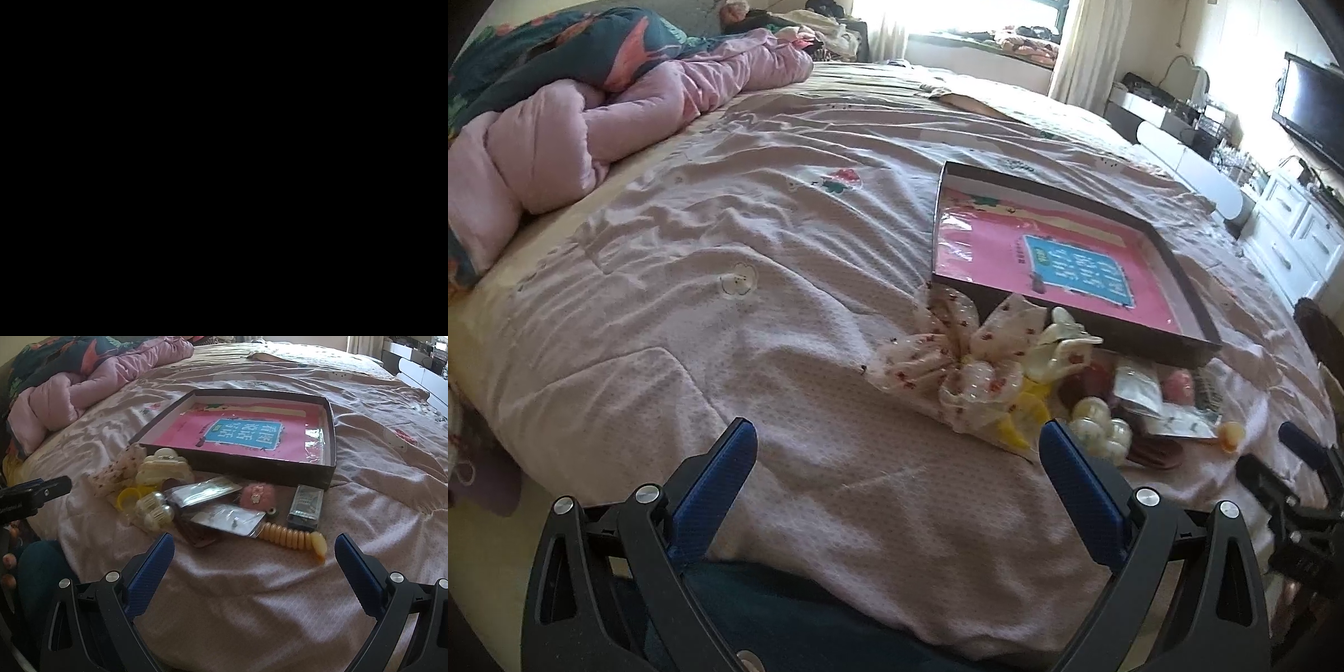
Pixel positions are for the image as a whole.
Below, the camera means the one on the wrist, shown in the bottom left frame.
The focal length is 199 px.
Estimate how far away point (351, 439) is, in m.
0.313
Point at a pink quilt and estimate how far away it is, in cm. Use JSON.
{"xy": [385, 494], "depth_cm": 21.8}
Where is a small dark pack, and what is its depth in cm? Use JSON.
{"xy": [305, 508], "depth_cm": 18.9}
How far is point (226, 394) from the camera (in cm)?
41.4
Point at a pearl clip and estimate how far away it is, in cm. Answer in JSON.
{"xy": [155, 513], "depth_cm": 18.1}
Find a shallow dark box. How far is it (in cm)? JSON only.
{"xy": [265, 465], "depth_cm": 22.7}
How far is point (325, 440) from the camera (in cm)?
30.6
